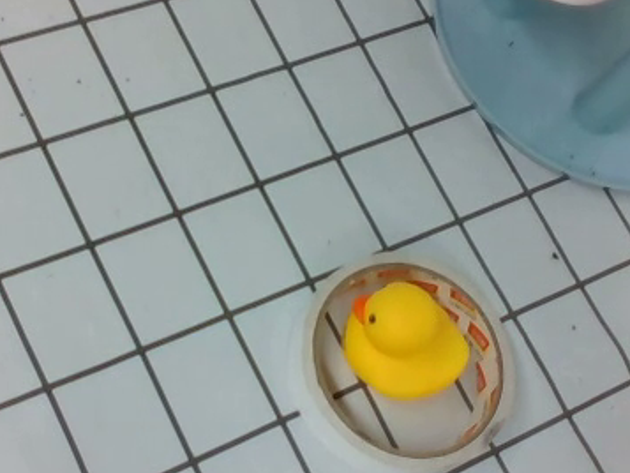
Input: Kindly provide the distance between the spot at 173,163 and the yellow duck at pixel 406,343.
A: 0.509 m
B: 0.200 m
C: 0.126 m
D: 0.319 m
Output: C
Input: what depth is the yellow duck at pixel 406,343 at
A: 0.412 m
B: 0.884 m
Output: A
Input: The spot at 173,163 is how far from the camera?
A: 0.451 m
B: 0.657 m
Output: A
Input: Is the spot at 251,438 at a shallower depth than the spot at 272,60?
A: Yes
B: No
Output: A
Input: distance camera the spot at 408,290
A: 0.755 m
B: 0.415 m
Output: B
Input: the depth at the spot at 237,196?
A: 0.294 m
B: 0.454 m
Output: B
